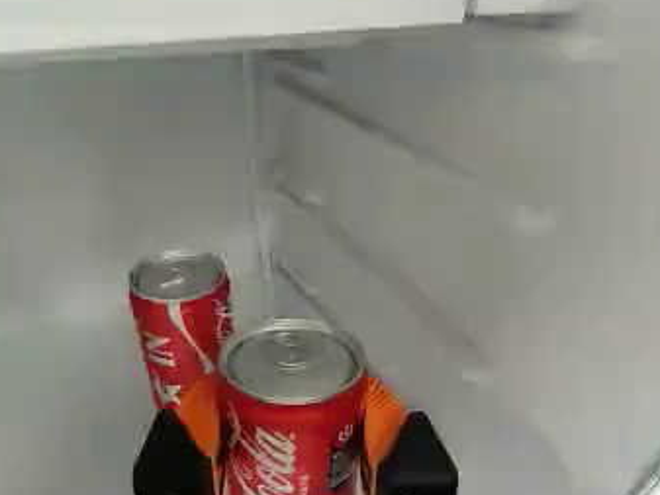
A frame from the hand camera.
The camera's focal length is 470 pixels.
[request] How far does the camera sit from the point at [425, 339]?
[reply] 27.7cm from the camera.
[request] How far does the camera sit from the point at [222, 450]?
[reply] 15.0cm from the camera.
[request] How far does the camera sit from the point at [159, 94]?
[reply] 37.6cm from the camera.
